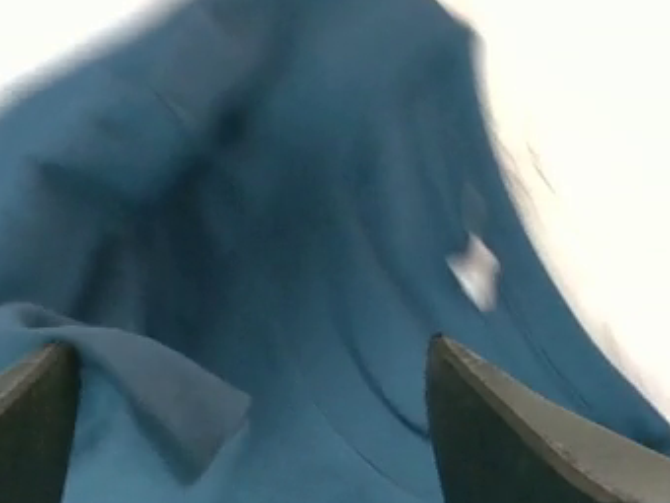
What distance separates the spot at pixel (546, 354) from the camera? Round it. 27 centimeters
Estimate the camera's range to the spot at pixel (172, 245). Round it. 28 centimeters
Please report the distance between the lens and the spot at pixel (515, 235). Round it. 28 centimeters
